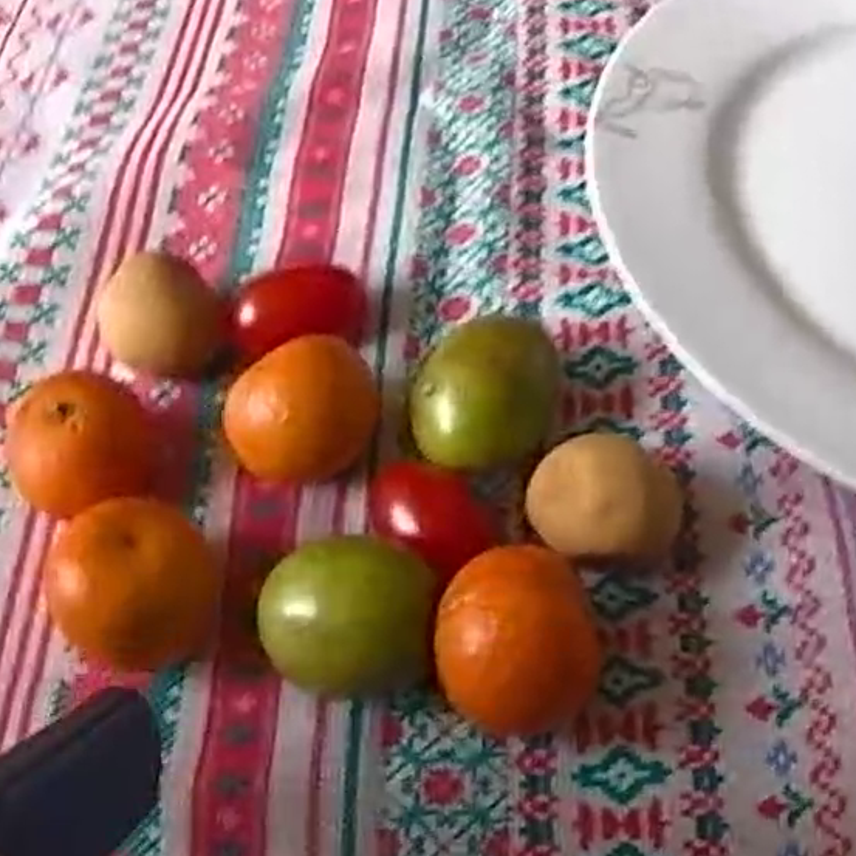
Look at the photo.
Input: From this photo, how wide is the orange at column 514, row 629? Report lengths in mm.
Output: 27
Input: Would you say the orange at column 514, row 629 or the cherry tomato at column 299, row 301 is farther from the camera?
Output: cherry tomato
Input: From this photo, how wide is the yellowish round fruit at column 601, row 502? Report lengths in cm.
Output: 2.9
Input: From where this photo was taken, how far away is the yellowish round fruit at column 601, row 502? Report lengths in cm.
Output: 20.7
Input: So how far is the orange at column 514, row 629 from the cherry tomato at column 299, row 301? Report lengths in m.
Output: 0.094
